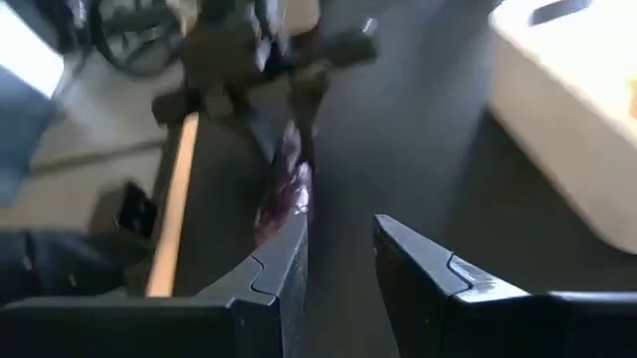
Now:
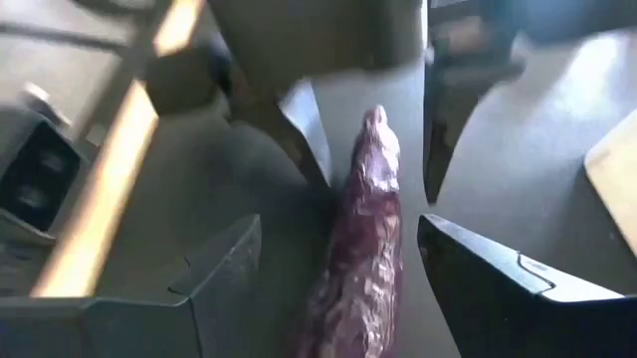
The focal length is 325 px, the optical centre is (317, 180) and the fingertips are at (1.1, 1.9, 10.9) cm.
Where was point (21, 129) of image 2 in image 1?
[122, 194]
